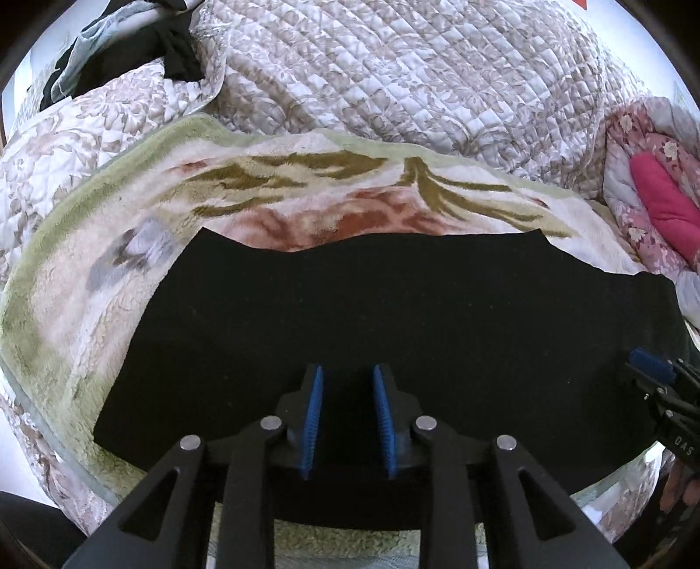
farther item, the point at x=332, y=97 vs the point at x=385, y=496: point at x=332, y=97
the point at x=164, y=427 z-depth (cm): 9.7
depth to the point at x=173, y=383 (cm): 11.1
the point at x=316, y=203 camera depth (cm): 26.1
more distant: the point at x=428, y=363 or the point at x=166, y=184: point at x=166, y=184
